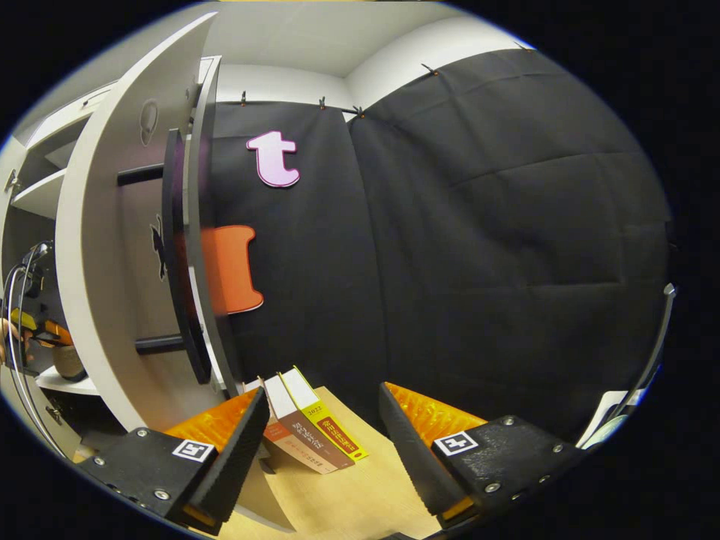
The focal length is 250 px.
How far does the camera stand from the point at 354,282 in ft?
2.992

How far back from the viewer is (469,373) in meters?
0.699

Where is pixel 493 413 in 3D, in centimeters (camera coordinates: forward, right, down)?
(58.5, 49.8, 54.3)

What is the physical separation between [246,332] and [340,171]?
0.807 meters

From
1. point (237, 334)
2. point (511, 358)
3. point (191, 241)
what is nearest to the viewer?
point (191, 241)

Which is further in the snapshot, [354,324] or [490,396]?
[354,324]

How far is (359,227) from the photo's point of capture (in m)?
0.931

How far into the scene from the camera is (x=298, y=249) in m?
0.818

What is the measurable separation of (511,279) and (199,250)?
2.336 ft

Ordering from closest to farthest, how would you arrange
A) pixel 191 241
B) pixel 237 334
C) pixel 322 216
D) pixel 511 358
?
pixel 191 241, pixel 511 358, pixel 237 334, pixel 322 216

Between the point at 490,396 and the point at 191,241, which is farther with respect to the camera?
the point at 490,396

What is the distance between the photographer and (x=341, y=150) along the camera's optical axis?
3.054ft

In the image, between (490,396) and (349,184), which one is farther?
(349,184)

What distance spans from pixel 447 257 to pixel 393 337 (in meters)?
0.445

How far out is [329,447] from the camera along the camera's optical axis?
328 mm

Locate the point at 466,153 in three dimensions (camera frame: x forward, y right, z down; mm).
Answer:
(608, 348, -404)

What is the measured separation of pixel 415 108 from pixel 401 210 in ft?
1.598

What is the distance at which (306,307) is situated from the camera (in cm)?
82.5

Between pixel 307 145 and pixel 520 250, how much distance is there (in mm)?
882

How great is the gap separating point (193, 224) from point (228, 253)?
49.9 centimetres

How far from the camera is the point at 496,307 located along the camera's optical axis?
621 mm

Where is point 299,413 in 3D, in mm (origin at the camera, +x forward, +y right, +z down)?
(304, -84, 258)

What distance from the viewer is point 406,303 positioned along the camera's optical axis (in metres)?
0.920
